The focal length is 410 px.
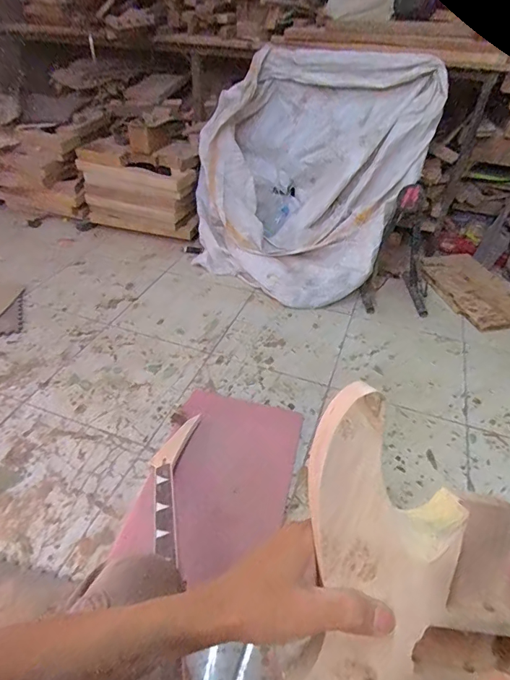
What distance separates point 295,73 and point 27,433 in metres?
1.535

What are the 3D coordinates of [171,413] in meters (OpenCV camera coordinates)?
(-0.234, 0.207, 1.150)

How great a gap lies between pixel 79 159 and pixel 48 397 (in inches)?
44.63

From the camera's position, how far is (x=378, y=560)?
285 millimetres

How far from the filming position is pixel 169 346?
1.355 m

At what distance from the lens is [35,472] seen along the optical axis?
999 millimetres

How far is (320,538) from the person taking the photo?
28.7 centimetres

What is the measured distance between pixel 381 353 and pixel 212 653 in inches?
38.09

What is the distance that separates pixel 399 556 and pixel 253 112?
168.9cm

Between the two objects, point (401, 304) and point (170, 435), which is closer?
point (170, 435)

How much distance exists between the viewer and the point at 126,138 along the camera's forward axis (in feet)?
5.452

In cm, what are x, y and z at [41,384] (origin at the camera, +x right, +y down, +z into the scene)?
(-63.1, 13.1, 121.3)

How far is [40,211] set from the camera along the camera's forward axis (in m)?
1.990

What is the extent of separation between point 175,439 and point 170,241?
3.522 feet

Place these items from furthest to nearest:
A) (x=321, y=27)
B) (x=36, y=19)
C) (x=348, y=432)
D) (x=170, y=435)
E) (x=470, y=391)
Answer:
(x=36, y=19) → (x=321, y=27) → (x=470, y=391) → (x=170, y=435) → (x=348, y=432)

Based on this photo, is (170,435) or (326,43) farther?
(326,43)

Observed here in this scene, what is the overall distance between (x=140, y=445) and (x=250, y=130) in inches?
50.49

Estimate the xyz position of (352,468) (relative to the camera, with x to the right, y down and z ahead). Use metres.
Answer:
(0.067, 0.087, 0.280)

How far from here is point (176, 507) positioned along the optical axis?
0.891 m

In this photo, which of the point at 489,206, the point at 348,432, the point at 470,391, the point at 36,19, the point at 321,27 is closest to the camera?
the point at 348,432

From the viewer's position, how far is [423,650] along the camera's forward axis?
0.289 metres

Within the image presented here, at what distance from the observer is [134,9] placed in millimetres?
1554

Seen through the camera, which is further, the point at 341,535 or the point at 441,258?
the point at 441,258
